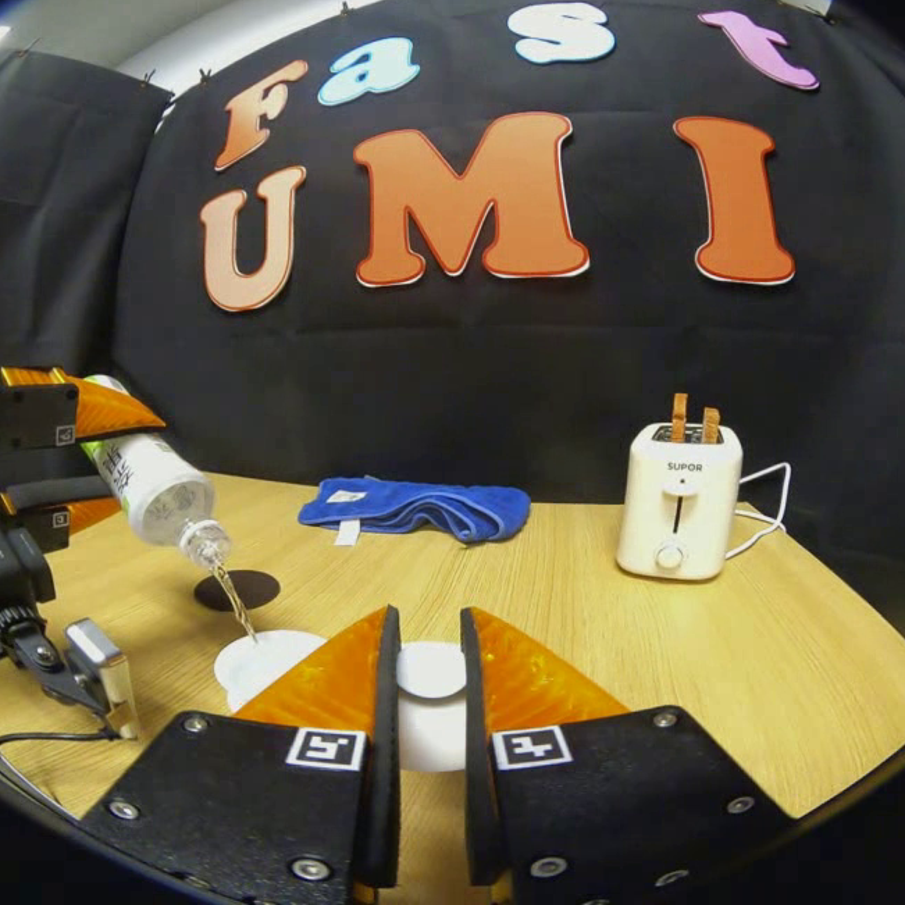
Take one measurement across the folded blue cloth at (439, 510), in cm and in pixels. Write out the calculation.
Actual size: about 34.3 cm
Endpoints: (300, 510), (528, 510)
Apparent size = 528 - 300 = 228 px
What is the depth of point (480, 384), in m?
0.654
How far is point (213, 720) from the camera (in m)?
0.064
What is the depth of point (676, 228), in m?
0.472
